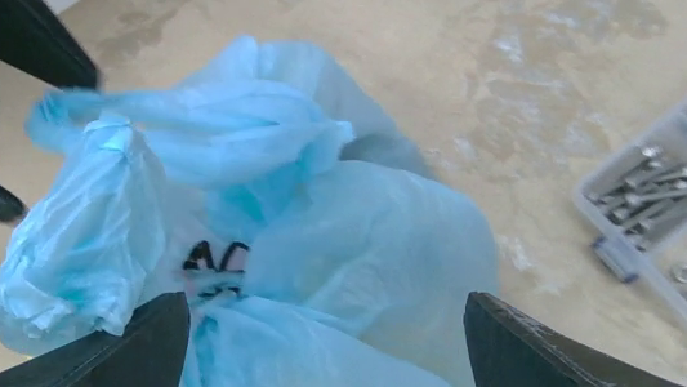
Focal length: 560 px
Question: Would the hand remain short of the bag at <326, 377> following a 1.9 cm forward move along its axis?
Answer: No

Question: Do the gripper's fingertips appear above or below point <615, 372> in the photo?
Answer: Above

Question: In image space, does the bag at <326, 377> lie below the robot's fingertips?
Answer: Yes

